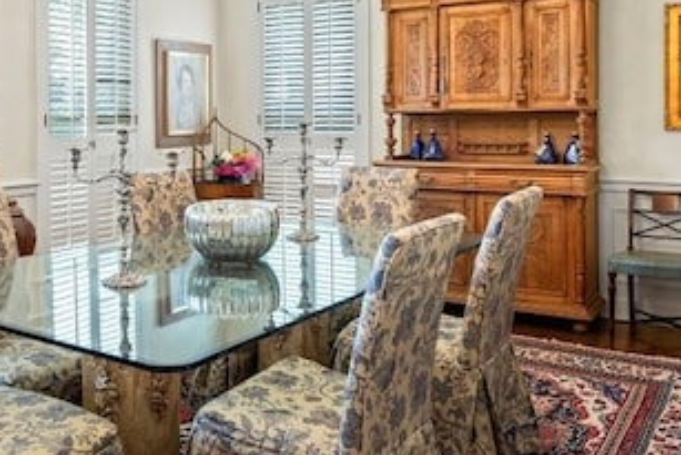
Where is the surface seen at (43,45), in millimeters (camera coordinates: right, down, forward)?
(-1912, -1169, 4604)

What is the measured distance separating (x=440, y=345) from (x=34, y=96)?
10.3 ft

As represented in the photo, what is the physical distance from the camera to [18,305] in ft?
7.52

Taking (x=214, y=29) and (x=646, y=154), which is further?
(x=214, y=29)

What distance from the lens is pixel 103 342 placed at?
6.48 feet

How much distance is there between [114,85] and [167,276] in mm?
2953

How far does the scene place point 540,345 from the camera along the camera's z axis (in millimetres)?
4602

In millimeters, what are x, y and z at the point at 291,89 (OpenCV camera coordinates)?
(-401, -1117, 6147)

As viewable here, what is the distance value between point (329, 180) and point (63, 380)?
373 centimetres

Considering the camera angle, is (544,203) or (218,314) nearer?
(218,314)

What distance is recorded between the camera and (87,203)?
16.5 feet

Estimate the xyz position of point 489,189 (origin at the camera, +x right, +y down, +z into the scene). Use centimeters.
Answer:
(91, -25, 509)

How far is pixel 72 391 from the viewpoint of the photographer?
8.49 ft

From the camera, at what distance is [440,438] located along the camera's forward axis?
2780mm

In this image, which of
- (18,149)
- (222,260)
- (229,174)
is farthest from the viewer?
(229,174)

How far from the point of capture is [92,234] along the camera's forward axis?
5081 mm

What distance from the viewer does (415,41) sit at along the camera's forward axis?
5.40 meters

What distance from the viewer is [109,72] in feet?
17.1

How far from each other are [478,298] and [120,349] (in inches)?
48.9

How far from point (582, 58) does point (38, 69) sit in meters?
3.41

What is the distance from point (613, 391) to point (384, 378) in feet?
7.25

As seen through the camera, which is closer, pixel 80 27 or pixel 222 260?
pixel 222 260

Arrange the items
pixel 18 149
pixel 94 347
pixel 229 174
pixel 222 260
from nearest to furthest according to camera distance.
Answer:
pixel 94 347 < pixel 222 260 < pixel 18 149 < pixel 229 174
